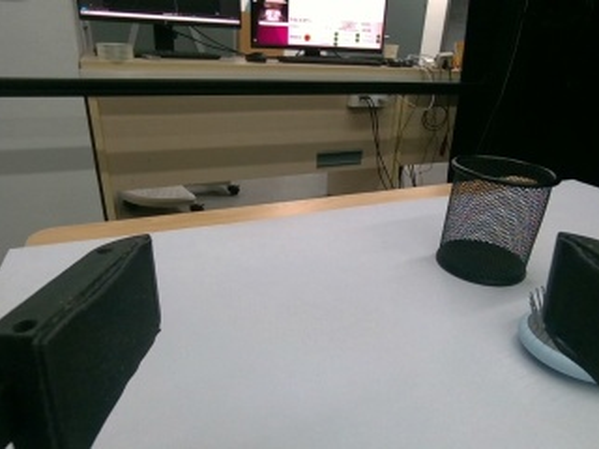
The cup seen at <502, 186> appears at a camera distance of 32.5 centimeters.
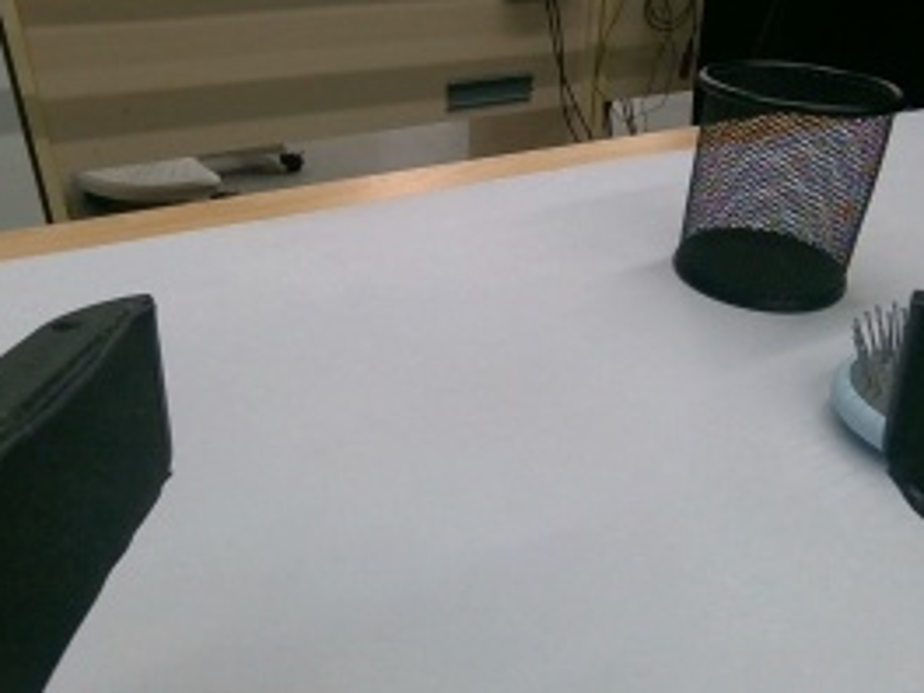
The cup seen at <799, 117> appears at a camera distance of 31.0 centimeters.
